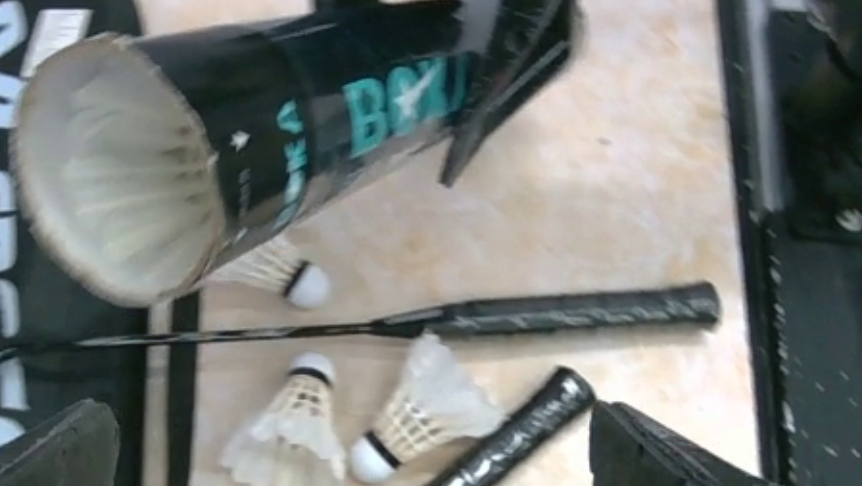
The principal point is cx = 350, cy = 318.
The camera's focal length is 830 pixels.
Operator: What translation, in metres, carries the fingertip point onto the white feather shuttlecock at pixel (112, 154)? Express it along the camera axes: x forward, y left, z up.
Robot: [0.076, 0.064, 0.064]
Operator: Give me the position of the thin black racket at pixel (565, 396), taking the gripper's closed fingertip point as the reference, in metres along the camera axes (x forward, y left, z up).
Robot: [0.312, -0.120, -0.024]
